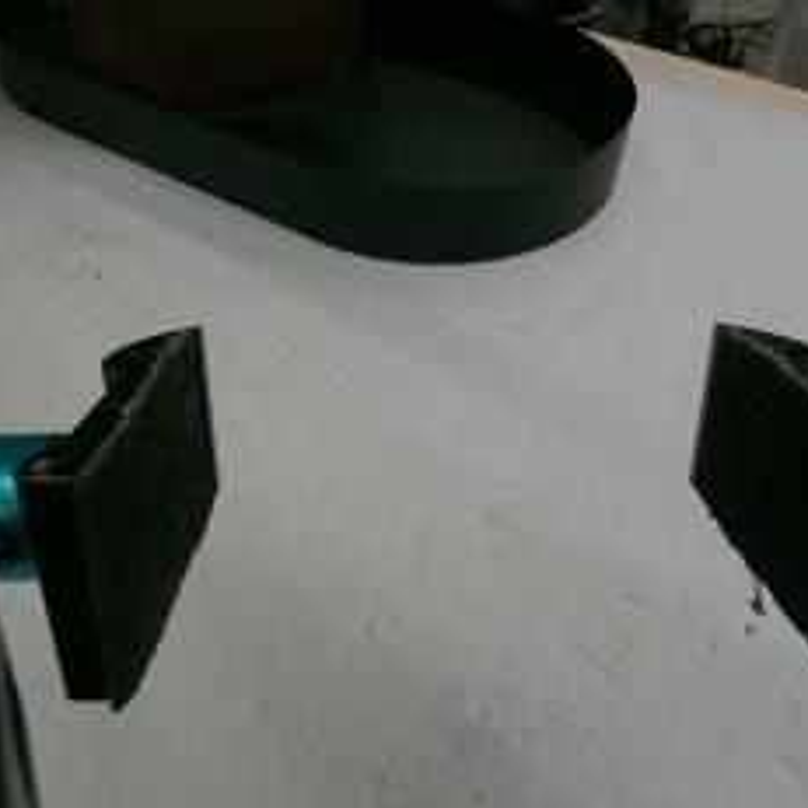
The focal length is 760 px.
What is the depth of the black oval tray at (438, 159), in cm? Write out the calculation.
True size ≈ 22.0 cm
Edges: (68, 131), (624, 131)
Apparent size = 624 − 68 = 556 px
Distance from the camera = focal length × true size / apparent size = 760 × 22.0 / 556 = 30.1 cm
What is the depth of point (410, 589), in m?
0.17
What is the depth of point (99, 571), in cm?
7.8
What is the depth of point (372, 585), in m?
0.17
